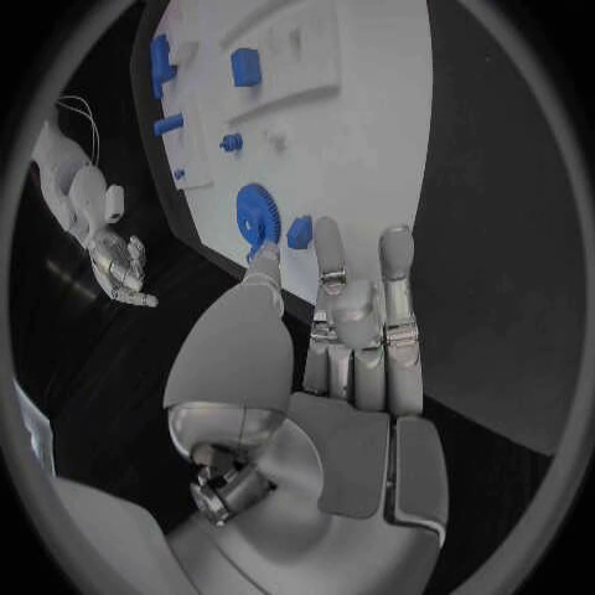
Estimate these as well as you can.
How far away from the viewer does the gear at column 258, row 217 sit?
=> approx. 0.149 m
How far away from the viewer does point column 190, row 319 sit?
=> approx. 0.715 m
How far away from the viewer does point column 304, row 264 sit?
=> approx. 0.172 m
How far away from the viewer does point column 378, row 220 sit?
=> approx. 0.106 m
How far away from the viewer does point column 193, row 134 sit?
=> approx. 0.141 m
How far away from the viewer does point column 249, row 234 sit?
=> approx. 0.167 m
